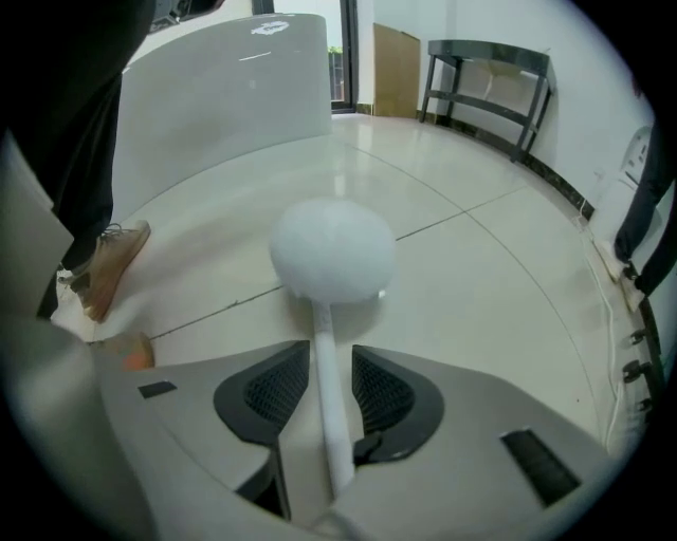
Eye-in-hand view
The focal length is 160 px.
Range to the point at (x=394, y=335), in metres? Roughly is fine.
Somewhere near 0.14 meters.
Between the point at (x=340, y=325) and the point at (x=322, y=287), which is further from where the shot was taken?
It would be the point at (x=340, y=325).
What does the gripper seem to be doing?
Holding a white stick-like object
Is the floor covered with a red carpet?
No, the floor is pale, shiny and tiled.
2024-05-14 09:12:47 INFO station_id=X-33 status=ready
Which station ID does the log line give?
X-33
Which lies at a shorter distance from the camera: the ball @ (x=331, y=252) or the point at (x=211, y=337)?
The nearer one is the ball @ (x=331, y=252).
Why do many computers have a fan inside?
The fan moves air to carry heat away from parts such as the processor.
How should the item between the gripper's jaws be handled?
Grip it firmly by the thin handle and keep the rounded white end from knocking into anything.
